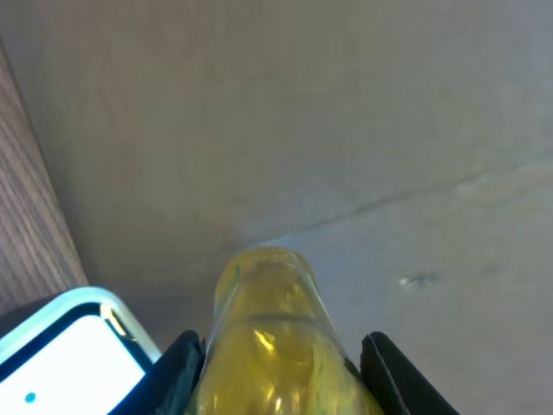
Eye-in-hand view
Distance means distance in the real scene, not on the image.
The straight-line distance between point (323,177) and point (458,367) is 12 centimetres.
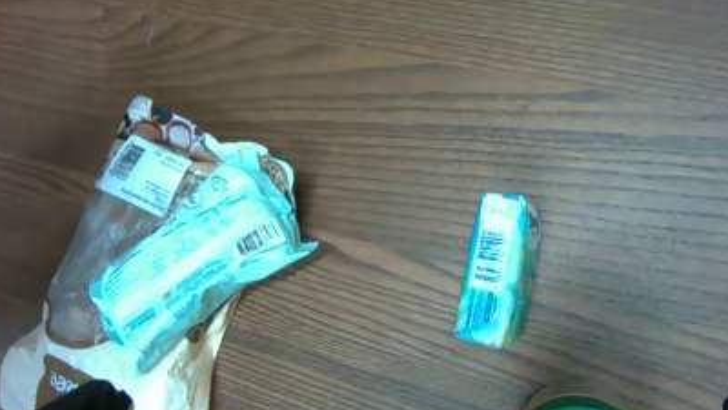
The straight-line distance between point (461,192) and point (20,235) is 32 centimetres.
